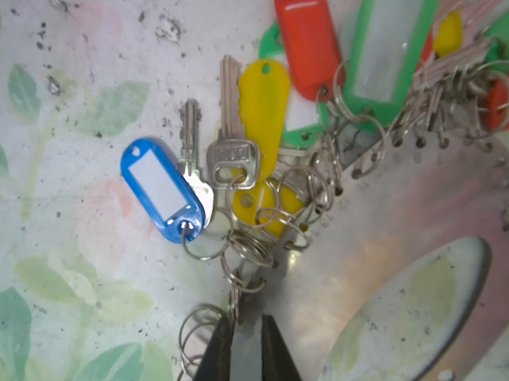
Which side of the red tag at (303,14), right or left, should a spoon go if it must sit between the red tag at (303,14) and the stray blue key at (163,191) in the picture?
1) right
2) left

2

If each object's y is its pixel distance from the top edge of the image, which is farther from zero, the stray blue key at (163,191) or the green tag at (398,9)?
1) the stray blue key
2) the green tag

1

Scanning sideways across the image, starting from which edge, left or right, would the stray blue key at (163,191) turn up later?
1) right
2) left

1

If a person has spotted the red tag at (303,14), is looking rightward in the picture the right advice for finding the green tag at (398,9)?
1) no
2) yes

2

